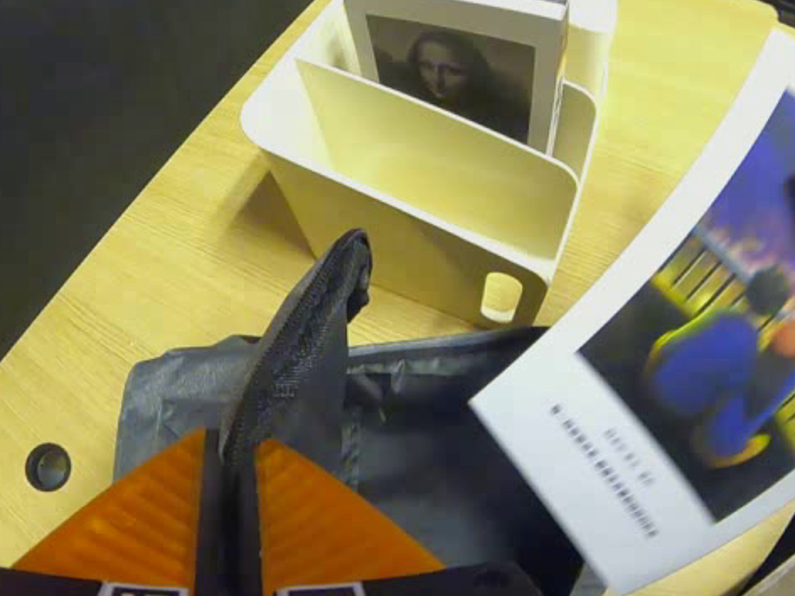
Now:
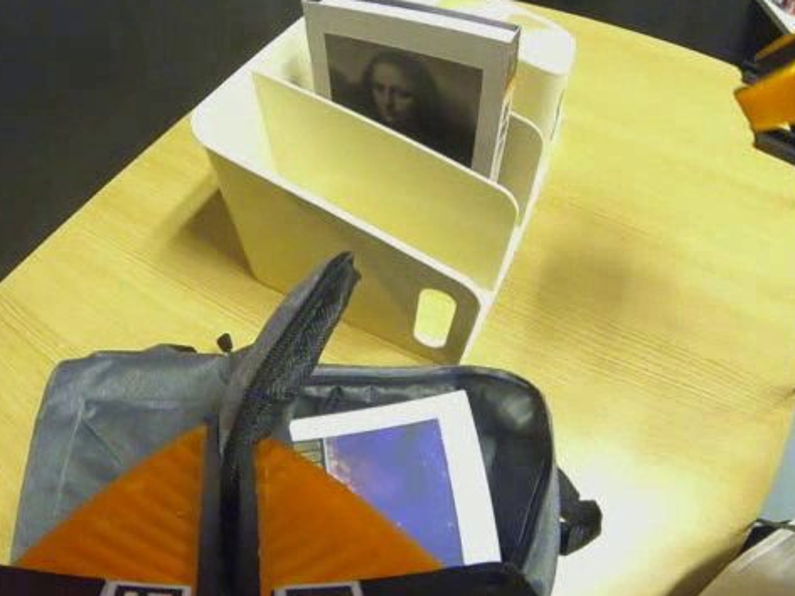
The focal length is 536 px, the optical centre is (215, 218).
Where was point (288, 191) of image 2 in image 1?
[347, 186]
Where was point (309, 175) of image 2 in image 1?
[360, 156]
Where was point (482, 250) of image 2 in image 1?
[543, 223]
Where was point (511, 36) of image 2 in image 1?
[559, 10]
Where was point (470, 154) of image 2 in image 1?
[526, 130]
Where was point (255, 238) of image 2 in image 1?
[315, 225]
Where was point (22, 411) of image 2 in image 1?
[103, 414]
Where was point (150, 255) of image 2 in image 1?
[210, 243]
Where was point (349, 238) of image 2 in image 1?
[406, 226]
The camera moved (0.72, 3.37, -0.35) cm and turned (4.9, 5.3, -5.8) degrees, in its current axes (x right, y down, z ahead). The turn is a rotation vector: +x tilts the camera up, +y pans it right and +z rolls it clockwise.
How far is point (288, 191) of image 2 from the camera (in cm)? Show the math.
Same point in image 1: (347, 186)
Lens distortion: small
With the camera's turn undone = (347, 186) rotated by (-4.9, -5.3, 5.8) degrees = (296, 243)
Shift in y = 243 - 191 = 52 px
Pixels from centre = 243 - 218 = 25 px
Depth = (focal length · move down - pixels from centre · move ahead) / shift = (536 · 3.37 - 25 · (-0.35)) / 52 = (1806.32 - (-8.75)) / 52 = 1815.07 / 52 = 34.9 cm
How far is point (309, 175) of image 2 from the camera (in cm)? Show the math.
Same point in image 1: (360, 156)
Lens distortion: too large to triangulate
Depth by eye ≈ 47.7 cm
